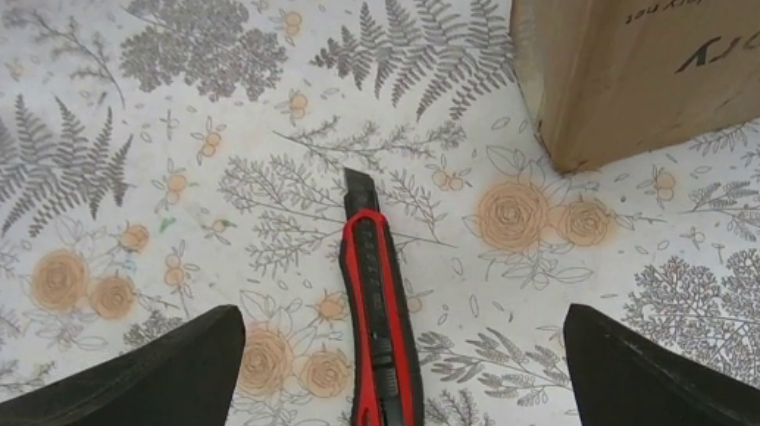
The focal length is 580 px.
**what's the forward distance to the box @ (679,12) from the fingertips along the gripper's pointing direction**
Roughly 104mm.

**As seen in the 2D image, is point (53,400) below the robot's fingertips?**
Yes.

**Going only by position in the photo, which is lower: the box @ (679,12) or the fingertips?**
In the photo, the fingertips appear lower than the box @ (679,12).

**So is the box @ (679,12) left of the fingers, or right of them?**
Pretty sure it's right.

